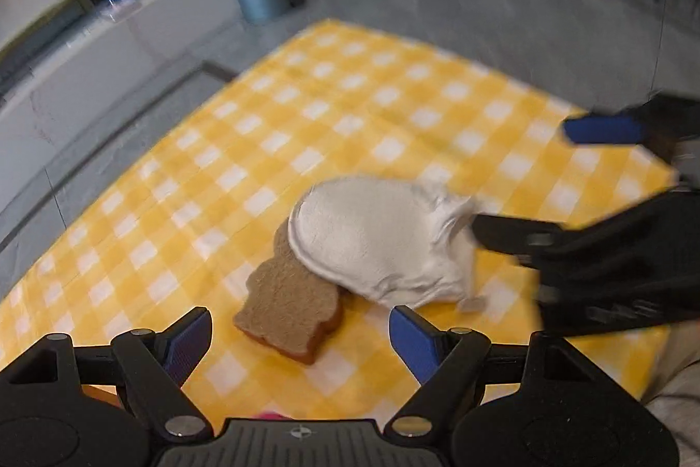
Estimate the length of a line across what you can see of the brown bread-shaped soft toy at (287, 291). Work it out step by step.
Real size: about 7.2 cm
Edge pixels: (253, 271), (339, 323)
Size in pixels = sqrt((339 - 253)^2 + (323 - 271)^2) = 100 px
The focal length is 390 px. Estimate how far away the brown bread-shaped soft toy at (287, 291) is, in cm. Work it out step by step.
Depth = focal length * real size / size in pixels = 390 * 7.2 / 100 = 28.1 cm
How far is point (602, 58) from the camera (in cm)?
88.1
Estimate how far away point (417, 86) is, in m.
0.39
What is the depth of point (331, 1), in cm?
140.6
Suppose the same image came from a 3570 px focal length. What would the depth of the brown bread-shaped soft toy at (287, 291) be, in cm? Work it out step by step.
Depth = focal length * real size / size in pixels = 3570 * 7.2 / 100 = 257.0 cm
